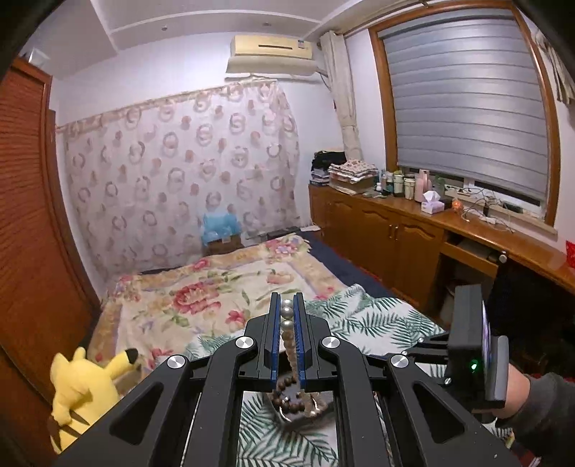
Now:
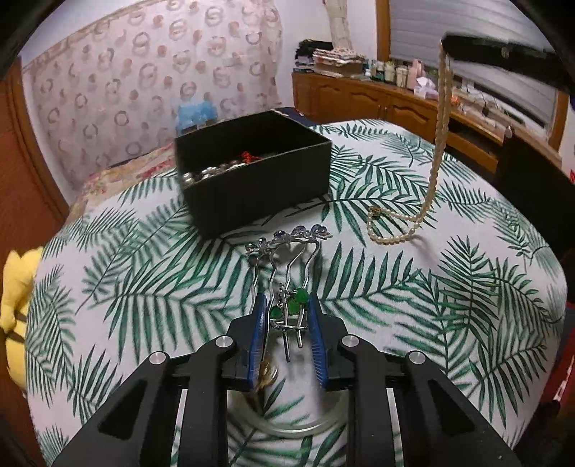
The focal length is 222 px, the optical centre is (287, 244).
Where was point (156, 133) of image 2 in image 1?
[181, 239]
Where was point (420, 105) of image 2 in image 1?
[427, 223]
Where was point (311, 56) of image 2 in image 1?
[326, 170]
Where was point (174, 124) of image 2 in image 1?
[199, 233]
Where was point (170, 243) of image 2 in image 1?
[263, 431]
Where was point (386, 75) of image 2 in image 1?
[395, 187]
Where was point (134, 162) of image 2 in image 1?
[165, 275]
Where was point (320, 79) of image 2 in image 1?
[334, 195]
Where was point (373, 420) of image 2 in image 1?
on the gripper
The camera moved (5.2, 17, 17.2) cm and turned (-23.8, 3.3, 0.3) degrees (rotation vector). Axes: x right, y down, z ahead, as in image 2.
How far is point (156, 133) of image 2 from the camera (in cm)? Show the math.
Same point in image 1: (181, 239)
Lens distortion: too large to triangulate
Depth ~ 151.7 cm
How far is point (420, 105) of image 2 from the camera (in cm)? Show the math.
Same point in image 1: (427, 223)
Lens distortion: too large to triangulate
Depth ~ 87.9 cm
